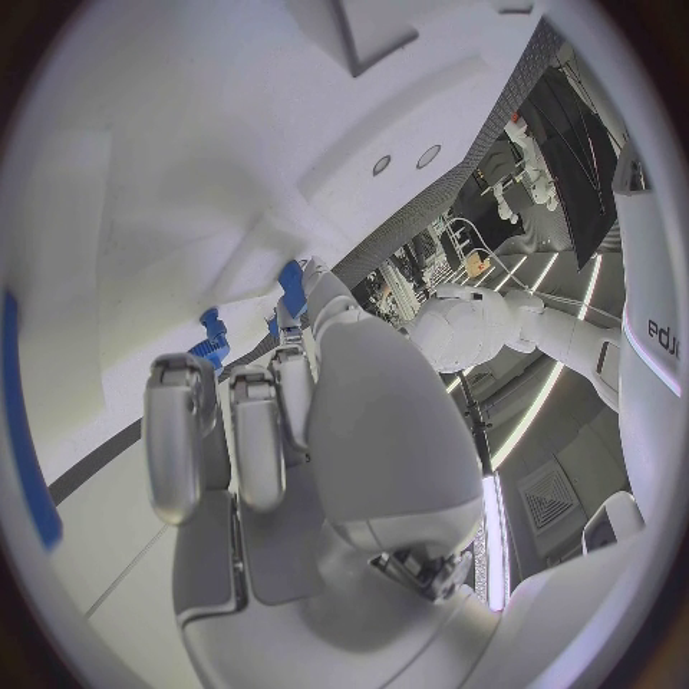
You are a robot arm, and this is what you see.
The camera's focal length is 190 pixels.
How far back from the lens is the spot at pixel (x=266, y=310), in m? Number only. Answer: 0.197
Work out whether the spot at pixel (x=363, y=185) or the spot at pixel (x=505, y=378) is the more distant one. Answer: spot at pixel (x=505, y=378)
As seen in the photo, which lies farther from the camera: the spot at pixel (x=322, y=214) or the spot at pixel (x=491, y=475)? Answer: spot at pixel (x=491, y=475)
So which is further, the spot at pixel (x=228, y=280) or the spot at pixel (x=254, y=292)? Answer: spot at pixel (x=254, y=292)
